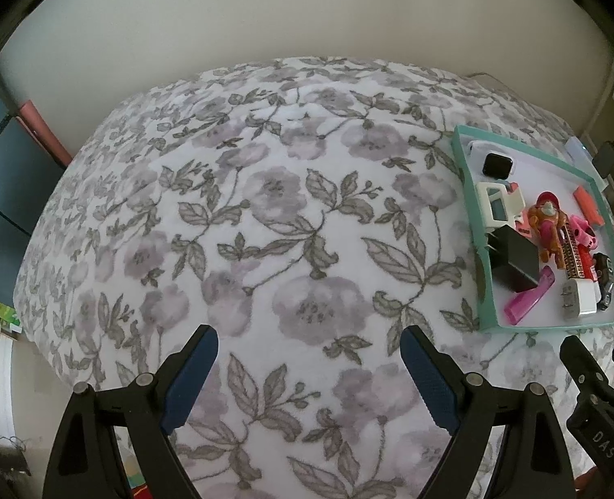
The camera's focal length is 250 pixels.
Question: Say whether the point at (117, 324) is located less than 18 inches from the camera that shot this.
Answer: yes

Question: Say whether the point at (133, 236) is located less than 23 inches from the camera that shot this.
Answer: yes

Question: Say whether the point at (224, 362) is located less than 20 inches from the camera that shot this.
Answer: yes

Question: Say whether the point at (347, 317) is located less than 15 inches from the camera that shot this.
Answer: yes

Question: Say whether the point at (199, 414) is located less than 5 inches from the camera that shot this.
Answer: no

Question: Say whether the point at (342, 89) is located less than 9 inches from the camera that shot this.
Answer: no

